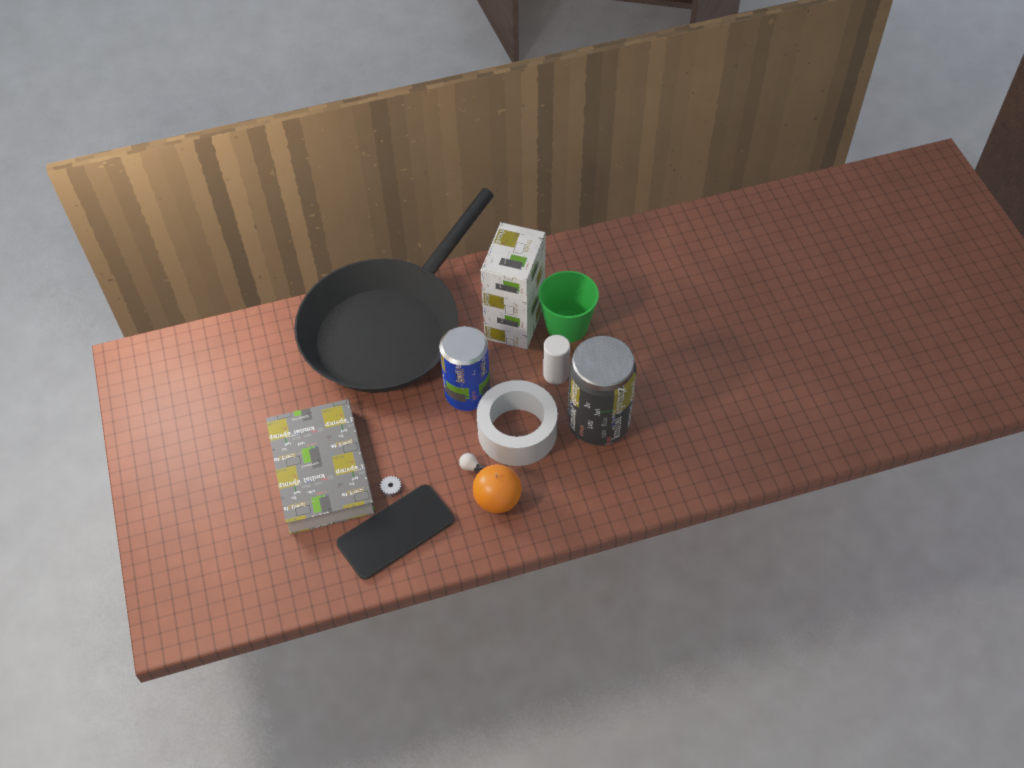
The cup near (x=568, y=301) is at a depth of 1.82 m.
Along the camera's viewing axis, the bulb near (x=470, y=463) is 1.66 m out.
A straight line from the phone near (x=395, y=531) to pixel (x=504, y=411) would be 0.24 m long.
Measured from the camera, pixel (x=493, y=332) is 1.79 m away.
